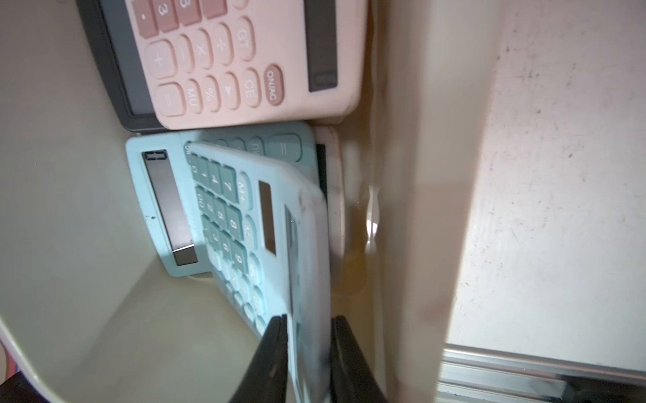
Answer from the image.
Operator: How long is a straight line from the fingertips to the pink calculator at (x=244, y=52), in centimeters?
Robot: 13.1cm
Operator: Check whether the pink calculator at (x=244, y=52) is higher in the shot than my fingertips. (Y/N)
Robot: Y
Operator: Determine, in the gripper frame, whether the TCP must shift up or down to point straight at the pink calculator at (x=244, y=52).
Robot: up
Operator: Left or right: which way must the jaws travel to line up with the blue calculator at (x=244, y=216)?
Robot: left
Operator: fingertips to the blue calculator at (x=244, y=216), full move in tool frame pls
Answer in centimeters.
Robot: left 3.8cm, up 2.5cm, forward 4.6cm
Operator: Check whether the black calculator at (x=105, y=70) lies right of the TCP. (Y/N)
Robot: N
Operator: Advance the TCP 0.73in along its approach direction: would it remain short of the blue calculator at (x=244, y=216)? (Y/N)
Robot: Y
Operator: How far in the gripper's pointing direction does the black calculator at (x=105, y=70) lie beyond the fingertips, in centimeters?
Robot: 11.1cm
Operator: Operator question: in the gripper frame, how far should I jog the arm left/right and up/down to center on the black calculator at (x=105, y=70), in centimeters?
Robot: left 14.3cm, up 9.4cm
